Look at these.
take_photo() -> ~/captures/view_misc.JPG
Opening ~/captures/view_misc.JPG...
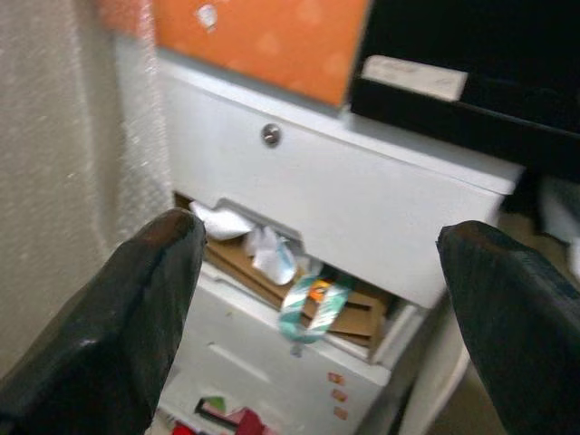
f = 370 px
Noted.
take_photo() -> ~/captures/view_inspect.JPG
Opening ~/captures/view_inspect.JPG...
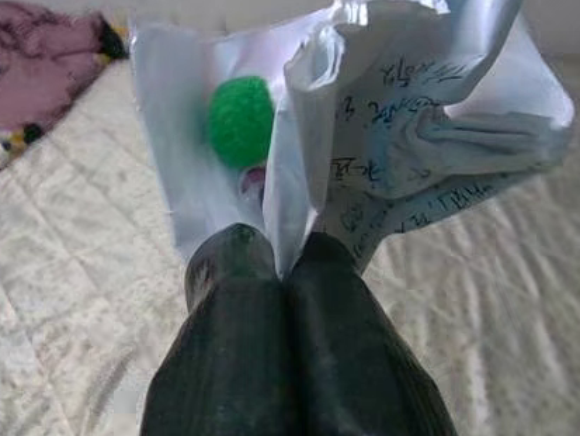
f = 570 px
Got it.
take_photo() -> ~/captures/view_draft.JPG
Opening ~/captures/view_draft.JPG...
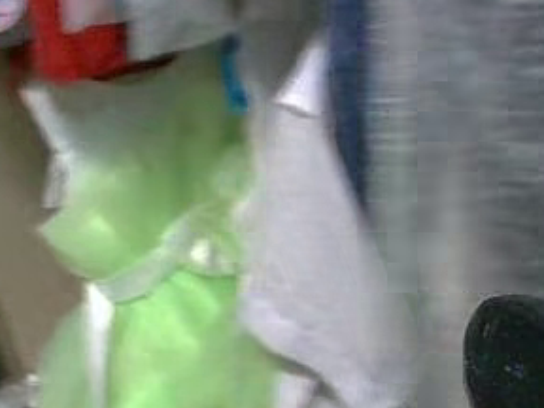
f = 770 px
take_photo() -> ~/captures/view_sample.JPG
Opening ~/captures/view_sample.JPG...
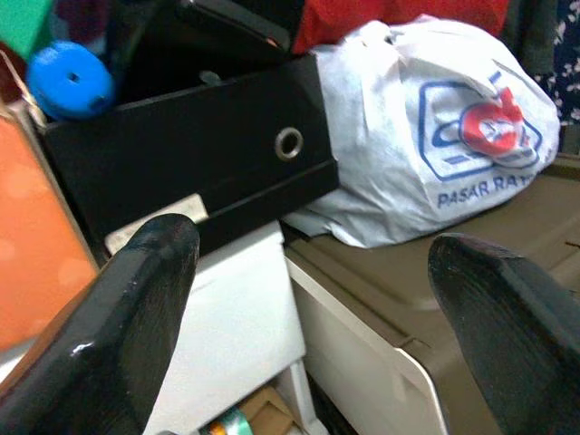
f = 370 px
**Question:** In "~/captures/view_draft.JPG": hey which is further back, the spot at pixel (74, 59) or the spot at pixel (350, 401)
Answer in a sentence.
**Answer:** The spot at pixel (74, 59) is the farther one.

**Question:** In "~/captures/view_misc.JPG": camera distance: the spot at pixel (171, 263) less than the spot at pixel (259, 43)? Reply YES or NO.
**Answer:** YES

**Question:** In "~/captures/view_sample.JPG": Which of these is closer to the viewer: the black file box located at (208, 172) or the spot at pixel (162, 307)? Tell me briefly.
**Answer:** Looks like the spot at pixel (162, 307).

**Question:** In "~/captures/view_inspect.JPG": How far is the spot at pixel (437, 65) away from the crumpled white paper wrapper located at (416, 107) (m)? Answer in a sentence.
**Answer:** That's roughly 0.009 m.

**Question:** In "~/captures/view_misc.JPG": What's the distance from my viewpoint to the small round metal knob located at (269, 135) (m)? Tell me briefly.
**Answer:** Close to 0.378 m.

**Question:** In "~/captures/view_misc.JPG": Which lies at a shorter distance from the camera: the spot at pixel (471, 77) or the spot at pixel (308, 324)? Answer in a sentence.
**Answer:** Pretty sure it's the spot at pixel (471, 77).

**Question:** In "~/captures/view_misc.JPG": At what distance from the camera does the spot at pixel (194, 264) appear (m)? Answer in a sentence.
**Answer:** I'd estimate 0.093 m.

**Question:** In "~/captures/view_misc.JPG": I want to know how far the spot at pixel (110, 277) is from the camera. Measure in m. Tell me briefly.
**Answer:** Roughly 0.065 m.

